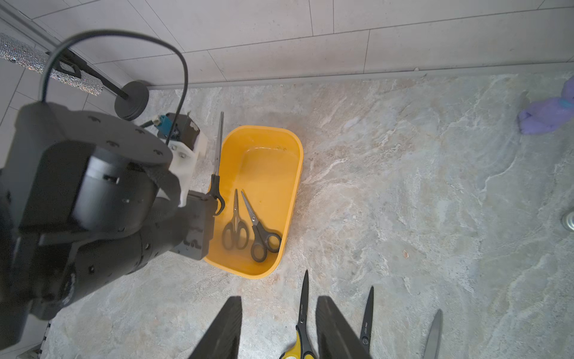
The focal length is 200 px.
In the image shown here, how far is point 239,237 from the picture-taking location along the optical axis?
418 millimetres

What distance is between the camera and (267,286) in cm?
38.3

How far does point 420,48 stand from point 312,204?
329 millimetres

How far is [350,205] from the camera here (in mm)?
369

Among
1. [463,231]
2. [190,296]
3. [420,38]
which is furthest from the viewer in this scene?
[190,296]

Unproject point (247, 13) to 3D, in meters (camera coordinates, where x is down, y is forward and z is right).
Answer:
(-0.304, 0.371, -0.055)

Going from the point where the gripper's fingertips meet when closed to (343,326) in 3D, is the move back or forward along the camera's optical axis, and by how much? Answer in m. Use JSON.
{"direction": "back", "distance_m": 0.023}

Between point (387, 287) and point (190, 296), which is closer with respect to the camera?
point (387, 287)

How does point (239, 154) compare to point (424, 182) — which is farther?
point (239, 154)

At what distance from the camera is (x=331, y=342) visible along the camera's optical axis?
0.231 ft

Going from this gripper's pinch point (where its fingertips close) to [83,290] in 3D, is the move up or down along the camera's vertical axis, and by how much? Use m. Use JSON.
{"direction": "down", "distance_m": 0.022}

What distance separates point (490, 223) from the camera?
303 mm

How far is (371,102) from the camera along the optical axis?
0.40 meters

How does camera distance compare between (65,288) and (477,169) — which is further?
(477,169)

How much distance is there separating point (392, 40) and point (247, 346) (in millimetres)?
579

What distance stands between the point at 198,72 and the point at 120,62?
237 mm

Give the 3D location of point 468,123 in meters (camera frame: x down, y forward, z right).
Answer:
(-0.106, 0.340, 0.324)

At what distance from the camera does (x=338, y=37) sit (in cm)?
37.6

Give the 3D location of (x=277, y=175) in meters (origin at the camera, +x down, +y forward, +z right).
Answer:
(-0.027, 0.424, -0.001)

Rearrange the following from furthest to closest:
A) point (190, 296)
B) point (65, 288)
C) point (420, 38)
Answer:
point (190, 296)
point (420, 38)
point (65, 288)

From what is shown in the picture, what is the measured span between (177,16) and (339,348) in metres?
0.55

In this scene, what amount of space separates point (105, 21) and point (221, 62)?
0.851 feet

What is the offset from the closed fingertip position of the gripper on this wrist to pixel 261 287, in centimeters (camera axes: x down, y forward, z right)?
(12.3, 29.1, -3.2)

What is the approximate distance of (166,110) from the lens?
1.873 ft

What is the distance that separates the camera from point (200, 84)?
55.1cm

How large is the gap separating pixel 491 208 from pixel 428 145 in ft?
0.41

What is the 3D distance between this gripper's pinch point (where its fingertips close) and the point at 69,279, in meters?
0.16
